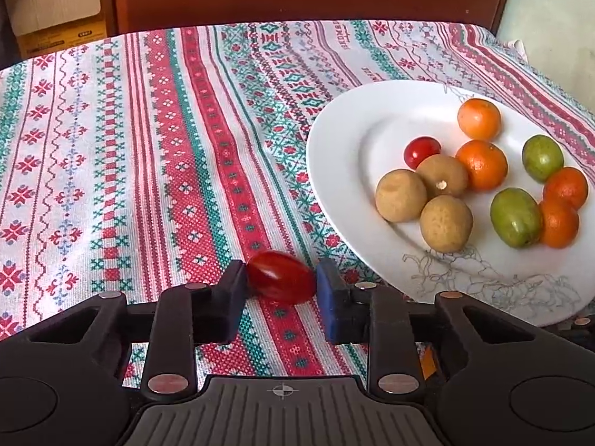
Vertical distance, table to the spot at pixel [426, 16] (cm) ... 1.7
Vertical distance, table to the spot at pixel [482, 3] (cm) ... 4.1
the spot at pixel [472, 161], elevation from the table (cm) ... 2.3
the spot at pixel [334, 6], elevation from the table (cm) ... 2.4
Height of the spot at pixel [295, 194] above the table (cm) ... 0.0
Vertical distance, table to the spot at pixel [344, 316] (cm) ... 5.5
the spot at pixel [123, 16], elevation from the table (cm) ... 2.6
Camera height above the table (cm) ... 15.2
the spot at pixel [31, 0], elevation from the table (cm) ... 2.5
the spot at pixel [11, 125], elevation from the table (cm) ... 0.0
